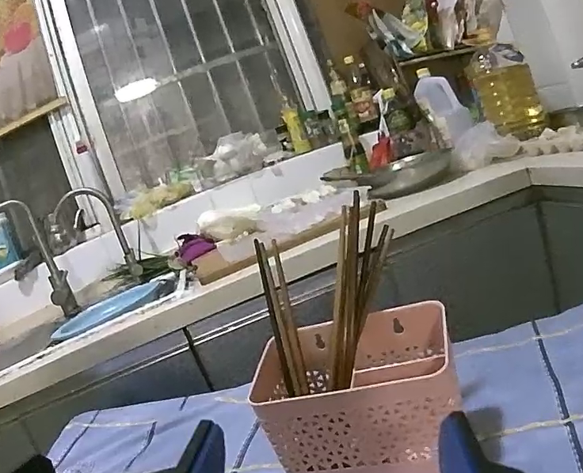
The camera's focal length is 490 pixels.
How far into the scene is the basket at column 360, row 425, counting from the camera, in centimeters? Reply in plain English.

The basket at column 360, row 425 sits 35.1 centimetres from the camera.

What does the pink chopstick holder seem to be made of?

Plastic

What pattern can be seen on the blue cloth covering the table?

Thin crossing lines

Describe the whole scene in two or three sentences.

This is a tilted view of a home kitchen, with a pink container of chopsticks on a covered table in the foreground. Behind it, a long counter holds a sink, a pan, bottles, plastic bags and other kitchen items. A window with bars is set in the wall above the counter.

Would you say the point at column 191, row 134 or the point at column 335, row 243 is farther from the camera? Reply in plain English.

Between the point at column 191, row 134 and the point at column 335, row 243, the one lying at greater depth is the point at column 191, row 134.

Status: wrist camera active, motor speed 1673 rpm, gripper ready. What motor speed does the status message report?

The reported motor speed is 1673 rpm.

